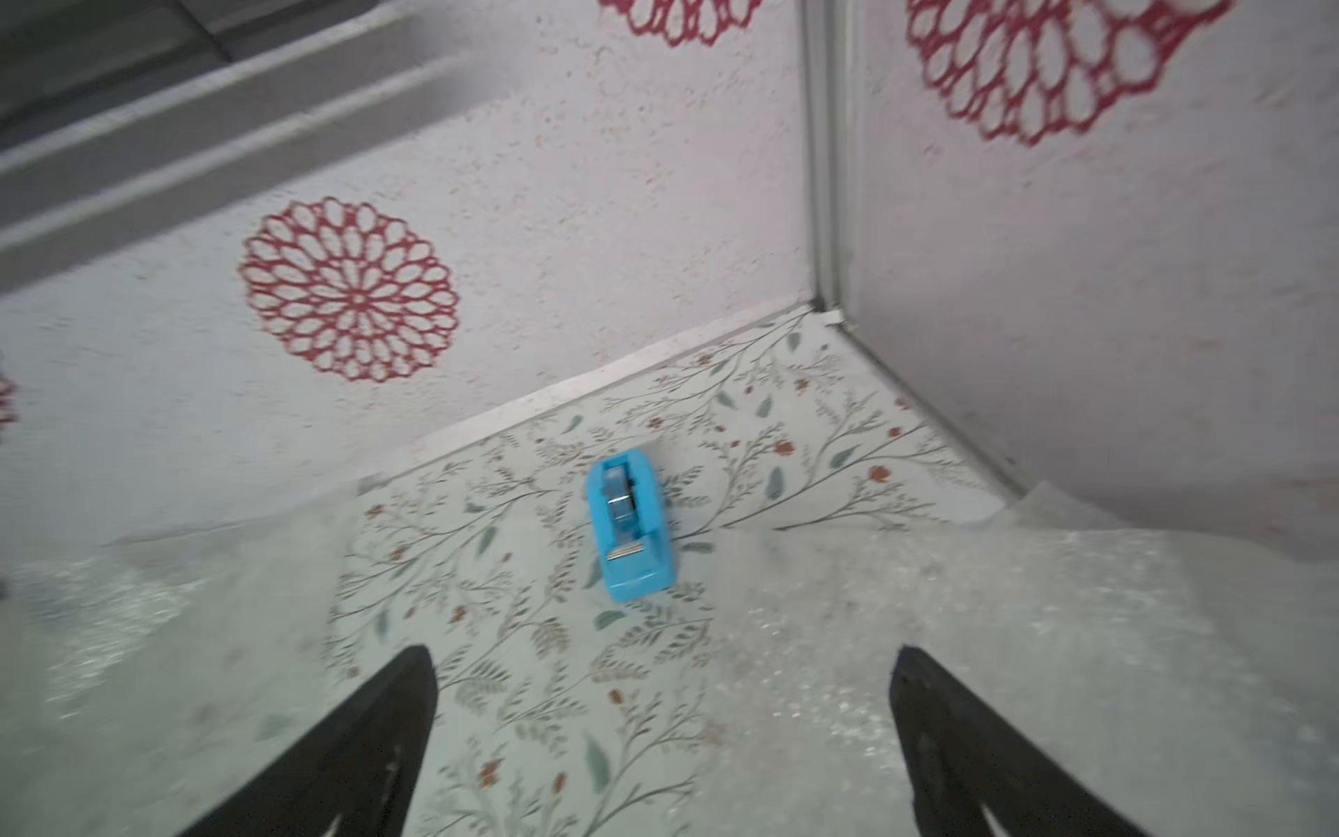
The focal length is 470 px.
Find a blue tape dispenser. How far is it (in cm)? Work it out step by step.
Location: (621, 486)
Edge pixels: (595, 533), (665, 517)
Span in pixels = sqrt((665 - 595)^2 + (533 - 517)^2) = 72 px
Physical span: about 5.3 cm
Distance = focal length * physical span / span in pixels = 470 * 5.3 / 72 = 34.6 cm
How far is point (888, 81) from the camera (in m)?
0.360
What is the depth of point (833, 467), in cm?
36.3
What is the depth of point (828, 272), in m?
0.521
